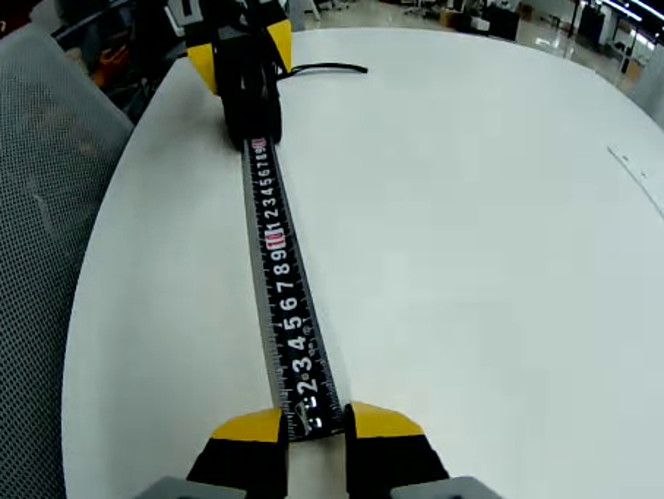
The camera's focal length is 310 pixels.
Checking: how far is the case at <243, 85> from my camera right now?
7.8 in

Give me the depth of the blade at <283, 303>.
5.7 in

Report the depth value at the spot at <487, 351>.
5.5 in

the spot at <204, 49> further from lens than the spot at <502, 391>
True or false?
true

